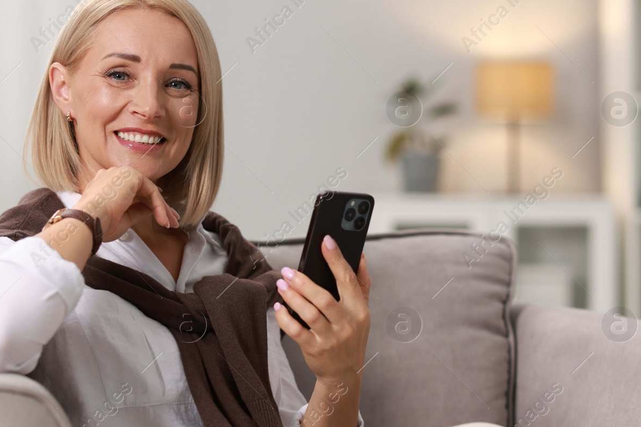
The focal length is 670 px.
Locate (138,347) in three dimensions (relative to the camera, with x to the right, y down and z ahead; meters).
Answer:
(-0.24, 0.17, 0.86)

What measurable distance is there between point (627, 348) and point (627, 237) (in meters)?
2.03

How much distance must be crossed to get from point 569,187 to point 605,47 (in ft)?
2.13

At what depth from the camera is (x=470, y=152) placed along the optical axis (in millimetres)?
3114

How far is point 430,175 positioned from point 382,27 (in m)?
0.72

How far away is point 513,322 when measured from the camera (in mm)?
1318

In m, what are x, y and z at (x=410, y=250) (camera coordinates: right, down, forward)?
(0.17, 0.07, 1.29)

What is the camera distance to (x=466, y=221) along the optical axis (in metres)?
2.71

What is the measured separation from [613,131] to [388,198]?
1.10 meters

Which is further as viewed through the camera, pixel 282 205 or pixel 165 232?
pixel 282 205

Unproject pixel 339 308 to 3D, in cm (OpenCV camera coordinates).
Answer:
(3, 13, 89)

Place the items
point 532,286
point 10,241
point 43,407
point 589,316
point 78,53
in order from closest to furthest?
point 43,407
point 10,241
point 78,53
point 589,316
point 532,286

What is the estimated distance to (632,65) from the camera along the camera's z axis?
9.39 ft

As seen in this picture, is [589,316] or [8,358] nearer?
[8,358]

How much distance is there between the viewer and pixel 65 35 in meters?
0.98

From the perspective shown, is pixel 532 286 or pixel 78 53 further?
pixel 532 286

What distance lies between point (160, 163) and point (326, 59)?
2.03m

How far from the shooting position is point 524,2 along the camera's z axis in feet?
10.3

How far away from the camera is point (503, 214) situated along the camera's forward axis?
8.92 ft

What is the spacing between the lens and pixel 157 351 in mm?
872

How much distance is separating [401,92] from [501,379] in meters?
1.93

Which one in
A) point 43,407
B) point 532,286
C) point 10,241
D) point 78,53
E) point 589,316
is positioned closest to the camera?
point 43,407

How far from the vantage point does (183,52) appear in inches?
39.3
